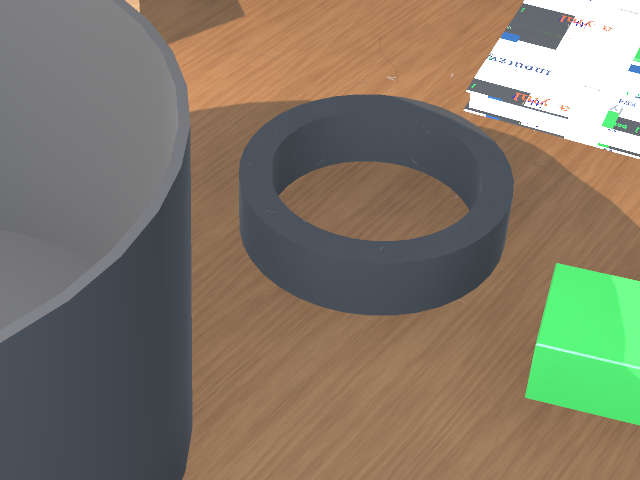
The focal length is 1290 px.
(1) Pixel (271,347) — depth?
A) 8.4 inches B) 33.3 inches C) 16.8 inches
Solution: C)
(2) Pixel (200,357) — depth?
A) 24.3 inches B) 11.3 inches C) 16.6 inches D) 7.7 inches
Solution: C)
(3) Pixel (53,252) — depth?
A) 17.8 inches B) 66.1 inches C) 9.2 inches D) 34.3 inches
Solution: A)
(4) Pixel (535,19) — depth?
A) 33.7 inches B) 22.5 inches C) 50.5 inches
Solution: B)
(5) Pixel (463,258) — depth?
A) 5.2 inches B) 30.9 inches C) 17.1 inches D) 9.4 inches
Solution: C)
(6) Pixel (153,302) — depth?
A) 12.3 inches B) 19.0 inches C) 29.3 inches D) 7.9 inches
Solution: A)
